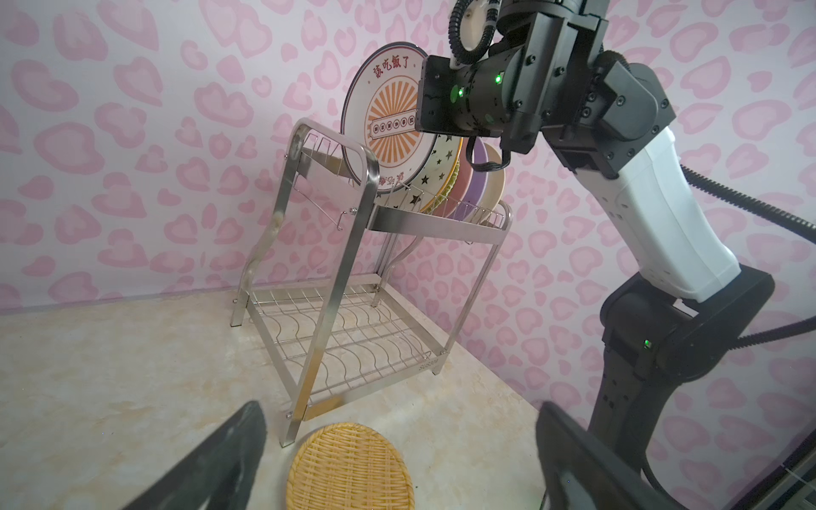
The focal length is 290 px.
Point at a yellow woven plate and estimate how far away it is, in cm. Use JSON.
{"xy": [349, 471], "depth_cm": 41.6}
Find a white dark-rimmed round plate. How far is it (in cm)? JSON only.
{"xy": [378, 119], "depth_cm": 46.3}
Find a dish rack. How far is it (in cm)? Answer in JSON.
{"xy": [347, 342], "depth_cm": 66.5}
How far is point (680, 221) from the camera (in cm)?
26.0
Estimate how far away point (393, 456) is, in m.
0.450
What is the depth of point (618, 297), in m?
0.361
